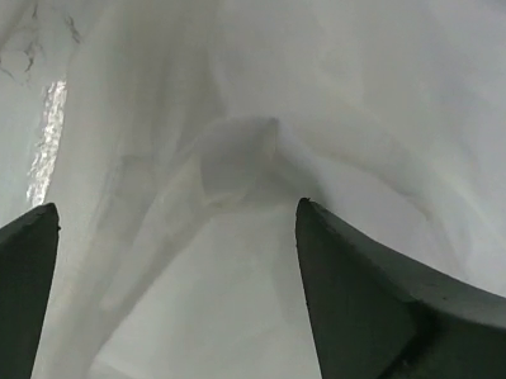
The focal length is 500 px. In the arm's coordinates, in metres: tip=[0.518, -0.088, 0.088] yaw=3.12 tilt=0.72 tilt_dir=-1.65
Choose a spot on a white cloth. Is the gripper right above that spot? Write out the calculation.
White cloth: pixel (282, 53)
Where the gripper would land: (169, 172)
Error right in the picture ≈ 0.047 m
Error up in the picture ≈ 0.049 m
Picture right, in the arm's axes = (cos(yaw), sin(yaw)) = (cos(3.12), sin(3.12)) = (-1.000, 0.022)
Picture up, in the arm's axes = (-sin(yaw), cos(yaw)) = (-0.022, -1.000)
Move = error right * picture right + error up * picture up = 0.047 * (-1.000, 0.022) + 0.049 * (-0.022, -1.000) = (-0.048, -0.048) m
Target = tip + move = (0.518, -0.088) + (-0.048, -0.048) = (0.470, -0.136) m
Distance to move = sqrt((-0.048)^2 + (-0.048)^2) = 0.068 m
Lined up (within 0.02 m)? 0.068 >= 0.02, so no
